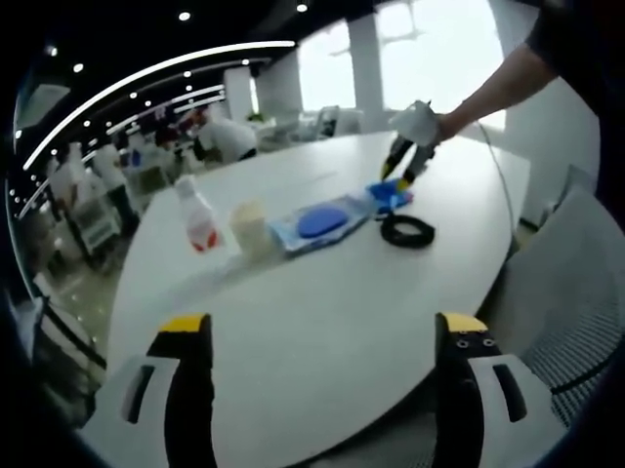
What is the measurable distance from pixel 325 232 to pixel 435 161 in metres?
0.675

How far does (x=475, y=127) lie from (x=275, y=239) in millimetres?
2382

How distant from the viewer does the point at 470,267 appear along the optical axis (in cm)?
27.8

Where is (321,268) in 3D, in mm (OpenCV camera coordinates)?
(2, 61, 326)

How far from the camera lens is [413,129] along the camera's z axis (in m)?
0.292

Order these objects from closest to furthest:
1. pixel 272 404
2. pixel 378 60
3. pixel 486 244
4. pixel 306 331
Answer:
pixel 272 404
pixel 306 331
pixel 486 244
pixel 378 60

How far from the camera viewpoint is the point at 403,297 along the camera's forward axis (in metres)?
0.259

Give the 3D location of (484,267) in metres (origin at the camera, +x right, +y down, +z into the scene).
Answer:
(0.284, 0.065, 0.270)

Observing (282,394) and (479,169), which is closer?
(282,394)

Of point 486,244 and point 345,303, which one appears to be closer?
point 345,303

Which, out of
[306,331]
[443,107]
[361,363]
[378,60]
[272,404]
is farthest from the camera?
[378,60]

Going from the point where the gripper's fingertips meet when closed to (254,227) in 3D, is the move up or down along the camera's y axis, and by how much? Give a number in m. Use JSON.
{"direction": "up", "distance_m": 0.054}

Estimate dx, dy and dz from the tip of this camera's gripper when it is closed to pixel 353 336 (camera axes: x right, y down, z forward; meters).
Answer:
(0.042, 0.077, 0.098)

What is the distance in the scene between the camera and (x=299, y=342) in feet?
0.727

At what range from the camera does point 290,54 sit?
343.6cm

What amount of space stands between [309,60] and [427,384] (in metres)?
4.742

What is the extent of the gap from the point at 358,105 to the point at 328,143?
2.281 metres

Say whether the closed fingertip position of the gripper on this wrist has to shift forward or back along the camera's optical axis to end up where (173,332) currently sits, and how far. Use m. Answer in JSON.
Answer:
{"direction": "back", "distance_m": 0.052}

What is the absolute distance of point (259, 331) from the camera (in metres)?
0.237

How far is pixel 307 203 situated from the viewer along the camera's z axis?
20.49 inches

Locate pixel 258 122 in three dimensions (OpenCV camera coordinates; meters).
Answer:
(-1.091, -1.900, 3.185)

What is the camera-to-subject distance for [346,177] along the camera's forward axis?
646mm

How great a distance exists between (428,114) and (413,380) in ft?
1.243

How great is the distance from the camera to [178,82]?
3425 millimetres

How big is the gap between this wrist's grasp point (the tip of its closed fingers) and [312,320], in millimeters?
140

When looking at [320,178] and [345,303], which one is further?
[320,178]

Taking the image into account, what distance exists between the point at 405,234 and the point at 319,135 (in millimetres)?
2299
